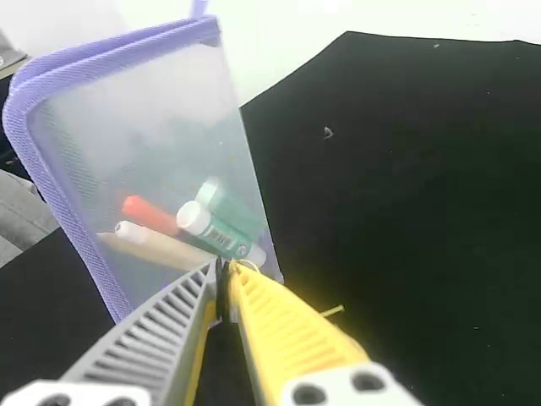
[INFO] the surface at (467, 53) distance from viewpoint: 557 mm
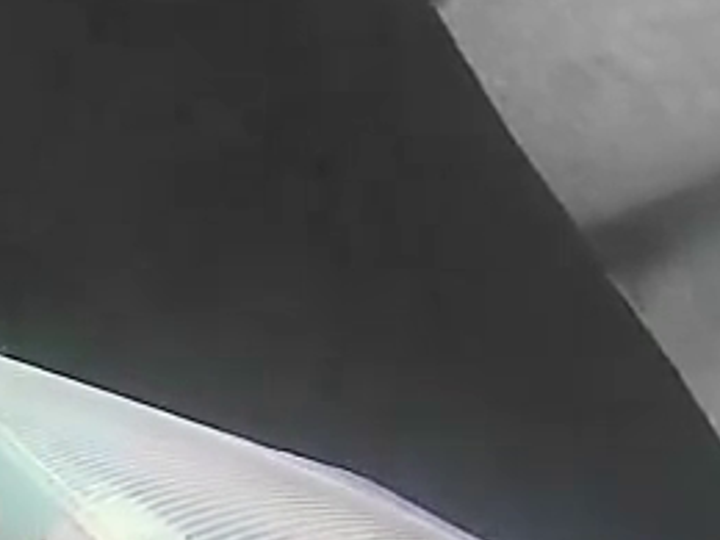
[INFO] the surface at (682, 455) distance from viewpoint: 457 mm
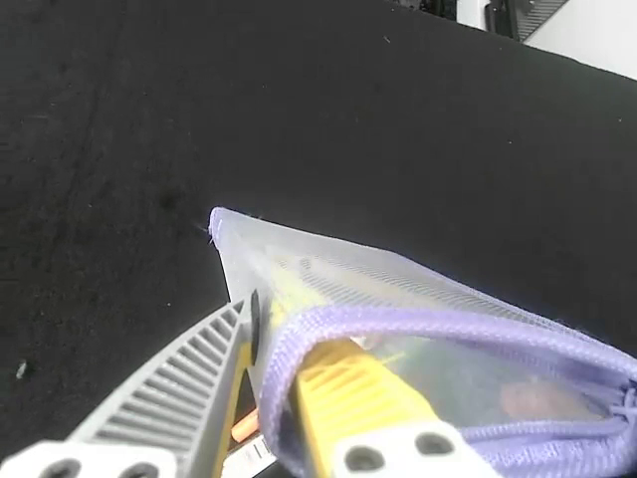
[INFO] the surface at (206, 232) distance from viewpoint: 298 mm
